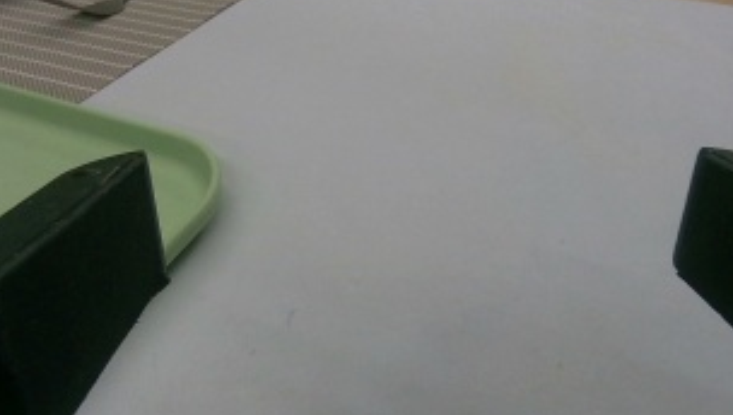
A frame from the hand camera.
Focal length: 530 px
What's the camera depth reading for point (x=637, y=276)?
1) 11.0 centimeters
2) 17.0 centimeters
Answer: 2
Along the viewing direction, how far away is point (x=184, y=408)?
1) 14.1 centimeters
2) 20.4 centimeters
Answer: 1
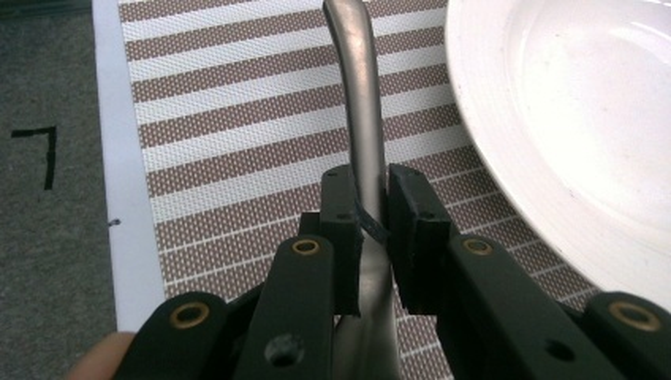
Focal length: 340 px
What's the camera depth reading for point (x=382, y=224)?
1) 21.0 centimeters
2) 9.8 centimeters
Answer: 2
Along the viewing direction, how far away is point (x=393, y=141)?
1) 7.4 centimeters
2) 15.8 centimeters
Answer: 2
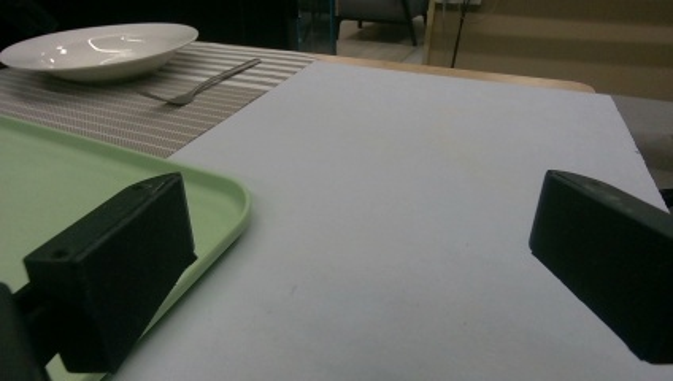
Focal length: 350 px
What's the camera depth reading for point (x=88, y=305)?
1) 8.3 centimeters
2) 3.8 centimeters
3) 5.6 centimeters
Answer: 3
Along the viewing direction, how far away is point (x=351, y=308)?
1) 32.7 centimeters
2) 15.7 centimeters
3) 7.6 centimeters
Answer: 2
